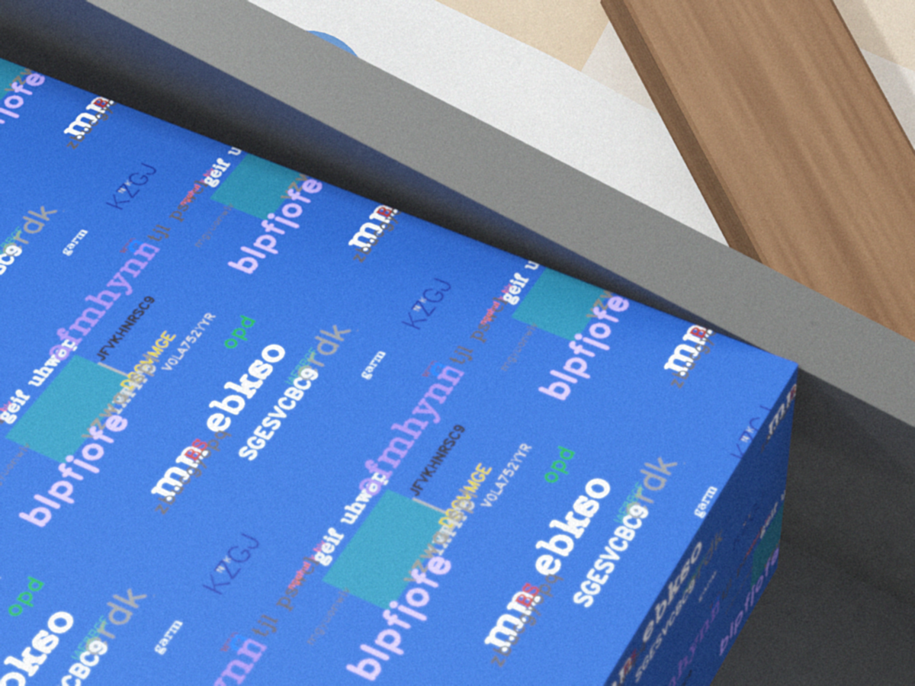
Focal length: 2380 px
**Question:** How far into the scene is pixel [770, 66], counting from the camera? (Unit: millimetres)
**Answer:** Maybe 510 mm.

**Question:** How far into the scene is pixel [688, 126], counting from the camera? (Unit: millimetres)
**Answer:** Maybe 510 mm.

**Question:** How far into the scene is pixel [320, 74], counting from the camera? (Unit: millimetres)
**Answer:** Maybe 357 mm.

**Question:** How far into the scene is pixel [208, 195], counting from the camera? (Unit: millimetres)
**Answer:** Maybe 376 mm.

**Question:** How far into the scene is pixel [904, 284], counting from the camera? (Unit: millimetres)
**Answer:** Maybe 502 mm.

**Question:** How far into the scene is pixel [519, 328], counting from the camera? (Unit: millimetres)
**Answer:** Maybe 356 mm.

